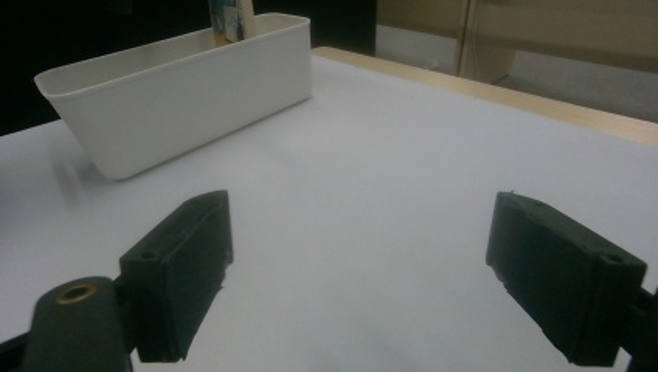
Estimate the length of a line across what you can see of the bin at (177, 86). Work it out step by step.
Actual span ≈ 26.3 cm
Opposite edges: (70, 130), (310, 44)
Span in the image = √((310 − 70)² + (130 − 44)²) = 255 px
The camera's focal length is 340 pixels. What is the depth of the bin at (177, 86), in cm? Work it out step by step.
Depth = focal length × actual span ÷ span in the image = 340 × 26.3 ÷ 255 = 35.1 cm
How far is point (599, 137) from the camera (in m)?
0.322
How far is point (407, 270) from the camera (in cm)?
22.4
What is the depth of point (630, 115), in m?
1.636
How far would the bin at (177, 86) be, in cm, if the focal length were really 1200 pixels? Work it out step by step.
Depth = focal length × actual span ÷ span in the image = 1200 × 26.3 ÷ 255 = 123.8 cm
